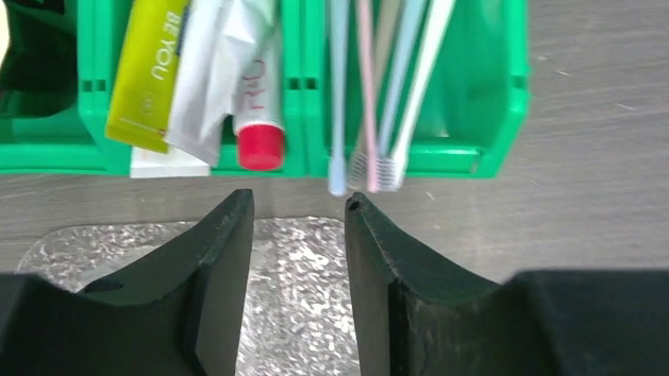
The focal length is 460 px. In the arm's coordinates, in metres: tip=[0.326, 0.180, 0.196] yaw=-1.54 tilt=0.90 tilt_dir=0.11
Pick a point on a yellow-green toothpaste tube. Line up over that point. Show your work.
Yellow-green toothpaste tube: at (149, 56)
Going straight down, the gripper lands at: (323, 178)
Error right in the picture ≈ -0.095 m
Error up in the picture ≈ 0.070 m
Picture right, in the arm's axes = (cos(yaw), sin(yaw)) = (cos(-1.54), sin(-1.54)) = (0.031, -1.000)
Picture up, in the arm's axes = (-sin(yaw), cos(yaw)) = (1.000, 0.031)
Move = error right × picture right + error up × picture up = -0.095 × (0.031, -1.000) + 0.070 × (1.000, 0.031) = (0.067, 0.097) m
New position = tip + move = (0.326, 0.180) + (0.067, 0.097) = (0.393, 0.277) m
Distance to move = √(0.067² + 0.097²) = 0.118 m
Lined up before moving (within 0.02 m)? 0.118 ≥ 0.02, so no
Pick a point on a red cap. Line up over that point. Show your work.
Red cap: at (262, 138)
Going straight down, the gripper lands at: (323, 178)
Error right in the picture ≈ -0.032 m
Error up in the picture ≈ 0.024 m
Picture right, in the arm's axes = (cos(yaw), sin(yaw)) = (cos(-1.54), sin(-1.54)) = (0.031, -1.000)
Picture up, in the arm's axes = (-sin(yaw), cos(yaw)) = (1.000, 0.031)
Move = error right × picture right + error up × picture up = -0.032 × (0.031, -1.000) + 0.024 × (1.000, 0.031) = (0.023, 0.033) m
New position = tip + move = (0.326, 0.180) + (0.023, 0.033) = (0.349, 0.213) m
Distance to move = √(0.023² + 0.033²) = 0.040 m
Lined up before moving (within 0.02 m)? 0.040 ≥ 0.02, so no
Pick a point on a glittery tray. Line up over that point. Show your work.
Glittery tray: at (296, 345)
Going straight down, the gripper lands at: (323, 178)
Error right in the picture ≈ -0.023 m
Error up in the picture ≈ -0.124 m
Picture right, in the arm's axes = (cos(yaw), sin(yaw)) = (cos(-1.54), sin(-1.54)) = (0.031, -1.000)
Picture up, in the arm's axes = (-sin(yaw), cos(yaw)) = (1.000, 0.031)
Move = error right × picture right + error up × picture up = -0.023 × (0.031, -1.000) + (-0.124) × (1.000, 0.031) = (-0.125, 0.019) m
New position = tip + move = (0.326, 0.180) + (-0.125, 0.019) = (0.201, 0.199) m
Distance to move = √((-0.125)² + 0.019²) = 0.126 m
Lined up before moving (within 0.02 m)? 0.126 ≥ 0.02, so no
